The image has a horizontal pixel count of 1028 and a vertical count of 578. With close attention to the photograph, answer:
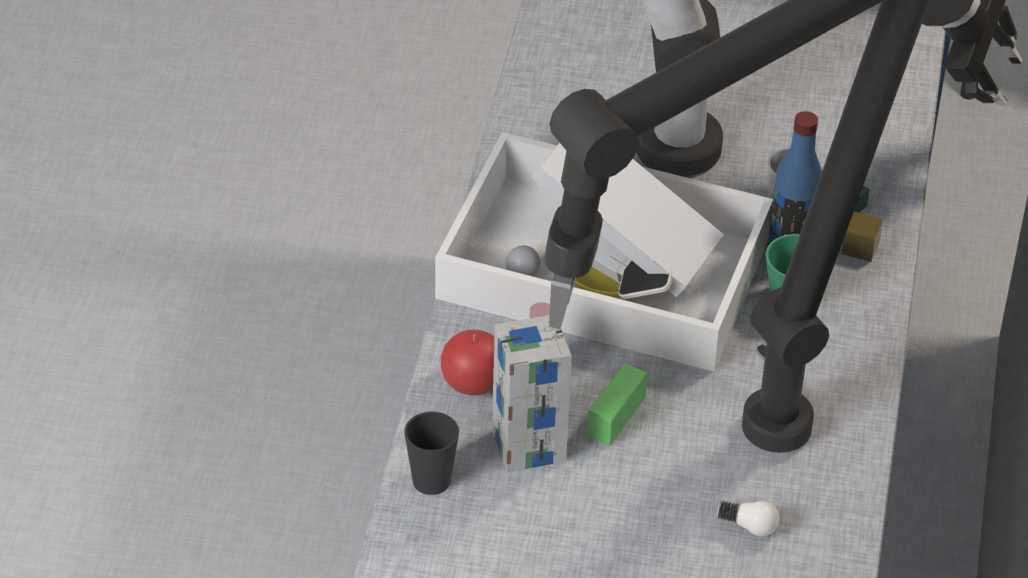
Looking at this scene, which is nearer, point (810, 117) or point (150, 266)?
point (810, 117)

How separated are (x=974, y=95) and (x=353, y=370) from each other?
3.988 feet

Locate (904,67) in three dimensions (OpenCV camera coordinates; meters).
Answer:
(0.438, -0.249, 3.232)

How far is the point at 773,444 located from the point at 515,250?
1.472 ft

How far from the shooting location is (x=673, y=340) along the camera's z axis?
12.035ft

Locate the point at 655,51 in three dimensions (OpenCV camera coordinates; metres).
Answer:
(0.188, -0.315, 3.826)

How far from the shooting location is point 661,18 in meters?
3.776

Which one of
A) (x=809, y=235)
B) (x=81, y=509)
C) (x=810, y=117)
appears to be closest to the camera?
(x=809, y=235)

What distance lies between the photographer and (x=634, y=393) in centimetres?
359.7

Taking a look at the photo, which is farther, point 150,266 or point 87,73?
point 87,73

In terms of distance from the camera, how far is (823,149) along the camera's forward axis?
3989 mm

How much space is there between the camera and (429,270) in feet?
15.624

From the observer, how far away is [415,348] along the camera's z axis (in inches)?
182.49

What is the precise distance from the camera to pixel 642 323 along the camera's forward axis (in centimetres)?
366.6

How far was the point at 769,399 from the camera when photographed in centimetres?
354.7

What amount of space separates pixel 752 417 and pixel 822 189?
36.9cm

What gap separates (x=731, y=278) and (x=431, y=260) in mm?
1069
